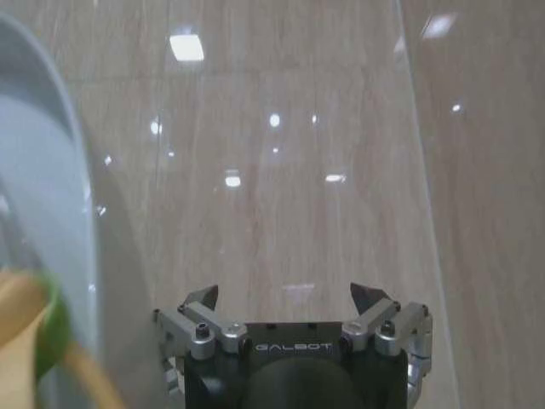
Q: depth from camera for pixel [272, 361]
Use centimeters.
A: 12.1 cm
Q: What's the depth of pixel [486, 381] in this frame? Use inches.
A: 14.1 in
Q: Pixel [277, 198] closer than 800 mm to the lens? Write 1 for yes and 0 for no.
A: 1
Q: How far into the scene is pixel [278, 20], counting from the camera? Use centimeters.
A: 55.5 cm
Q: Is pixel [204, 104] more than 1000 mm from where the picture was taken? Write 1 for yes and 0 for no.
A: 0
